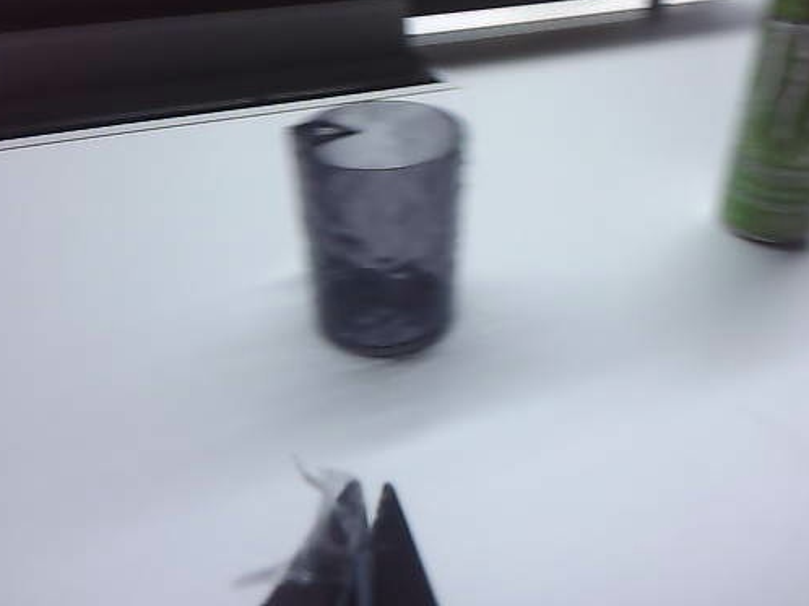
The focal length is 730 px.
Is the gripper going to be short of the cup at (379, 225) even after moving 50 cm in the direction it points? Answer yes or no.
no
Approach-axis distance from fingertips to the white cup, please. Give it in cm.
can't see any white cup
